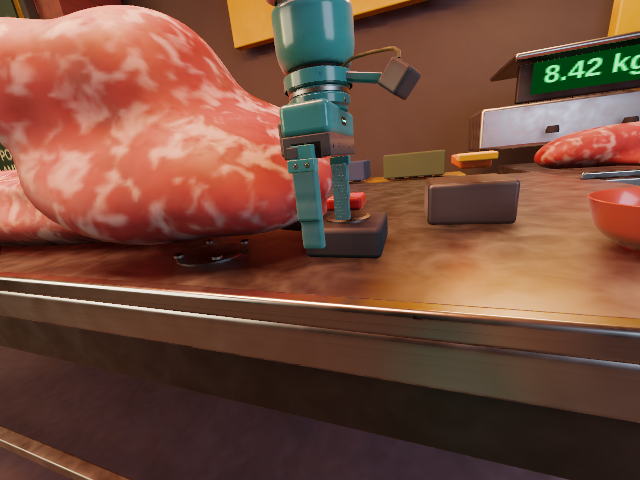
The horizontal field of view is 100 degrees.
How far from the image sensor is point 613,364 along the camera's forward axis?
0.168 metres

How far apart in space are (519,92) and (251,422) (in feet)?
6.588

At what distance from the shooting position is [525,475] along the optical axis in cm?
83.6

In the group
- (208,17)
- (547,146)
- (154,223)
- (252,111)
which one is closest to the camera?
(154,223)

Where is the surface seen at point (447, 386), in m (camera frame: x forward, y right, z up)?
(0.207, 0.099, -0.114)

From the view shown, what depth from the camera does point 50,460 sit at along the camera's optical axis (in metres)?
0.805

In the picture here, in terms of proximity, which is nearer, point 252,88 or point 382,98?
point 382,98

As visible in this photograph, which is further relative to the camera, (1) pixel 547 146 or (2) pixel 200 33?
(2) pixel 200 33

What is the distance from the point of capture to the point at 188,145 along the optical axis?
0.355 metres

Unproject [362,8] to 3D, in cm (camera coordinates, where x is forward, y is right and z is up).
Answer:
(185.5, 29.6, 161.0)

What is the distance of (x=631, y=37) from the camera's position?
1121 millimetres

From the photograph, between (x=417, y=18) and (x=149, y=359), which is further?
(x=417, y=18)

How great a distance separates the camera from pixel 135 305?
0.292 metres

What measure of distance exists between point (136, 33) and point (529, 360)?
58.7 centimetres

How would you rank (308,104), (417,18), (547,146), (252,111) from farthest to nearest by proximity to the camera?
(417,18) > (547,146) > (252,111) > (308,104)

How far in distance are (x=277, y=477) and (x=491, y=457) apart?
3.094ft

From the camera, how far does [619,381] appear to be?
0.168m

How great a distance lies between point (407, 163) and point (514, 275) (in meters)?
1.434

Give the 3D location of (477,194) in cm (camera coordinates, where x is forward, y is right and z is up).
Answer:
(45.2, 26.7, 7.7)

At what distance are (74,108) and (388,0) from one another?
85.63 inches

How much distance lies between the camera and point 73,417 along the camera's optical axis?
3.967 ft

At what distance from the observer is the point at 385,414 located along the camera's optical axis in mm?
261

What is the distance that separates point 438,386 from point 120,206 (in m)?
0.405
